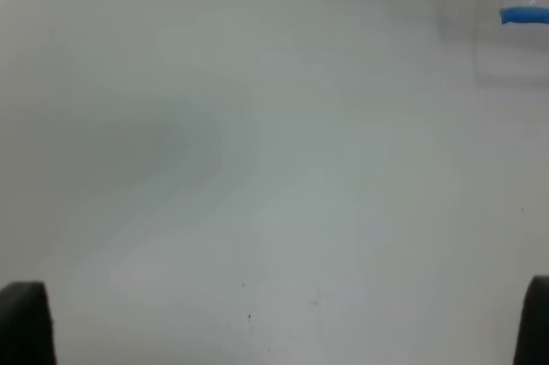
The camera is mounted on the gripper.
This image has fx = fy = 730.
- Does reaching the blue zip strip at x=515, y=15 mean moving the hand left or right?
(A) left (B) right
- (B) right
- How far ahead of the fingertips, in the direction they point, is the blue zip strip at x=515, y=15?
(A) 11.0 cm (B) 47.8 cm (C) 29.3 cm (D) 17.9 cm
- (D) 17.9 cm
